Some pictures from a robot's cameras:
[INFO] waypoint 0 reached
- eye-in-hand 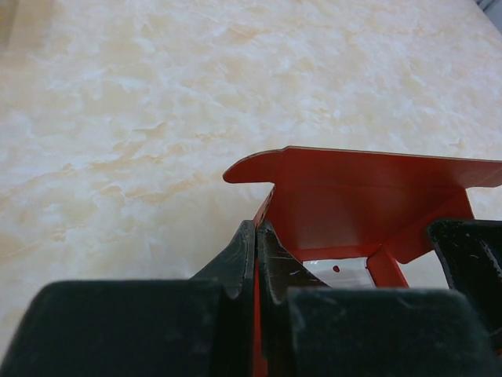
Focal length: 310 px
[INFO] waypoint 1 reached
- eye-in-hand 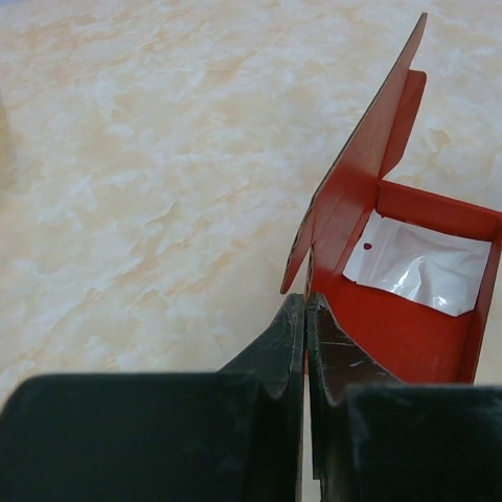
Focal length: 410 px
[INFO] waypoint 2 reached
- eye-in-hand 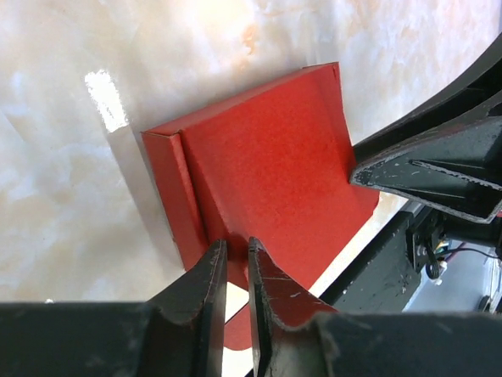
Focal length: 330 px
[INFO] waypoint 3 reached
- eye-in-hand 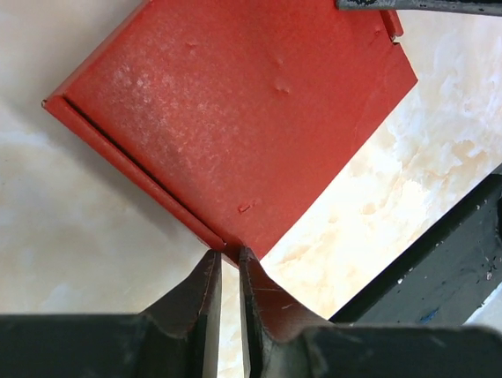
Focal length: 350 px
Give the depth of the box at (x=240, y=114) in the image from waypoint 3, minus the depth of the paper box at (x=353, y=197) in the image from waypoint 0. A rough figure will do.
-3 centimeters

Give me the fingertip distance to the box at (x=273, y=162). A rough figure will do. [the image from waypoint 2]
5 centimeters

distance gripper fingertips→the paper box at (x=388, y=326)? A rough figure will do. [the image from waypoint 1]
9 centimeters

